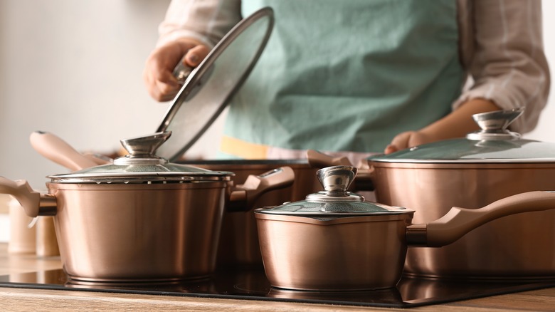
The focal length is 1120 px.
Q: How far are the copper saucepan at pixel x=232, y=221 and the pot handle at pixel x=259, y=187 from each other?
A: About 9 centimeters.
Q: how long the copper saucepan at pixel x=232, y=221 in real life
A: About 36 centimeters.
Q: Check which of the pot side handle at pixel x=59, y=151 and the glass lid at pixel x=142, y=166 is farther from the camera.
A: The pot side handle.
